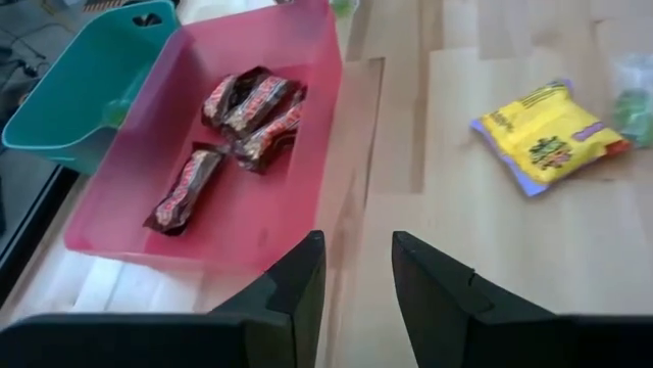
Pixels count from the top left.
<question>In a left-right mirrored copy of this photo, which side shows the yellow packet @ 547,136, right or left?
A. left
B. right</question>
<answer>A</answer>
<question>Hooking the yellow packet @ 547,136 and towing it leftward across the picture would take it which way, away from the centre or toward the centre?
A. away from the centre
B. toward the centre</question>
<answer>B</answer>
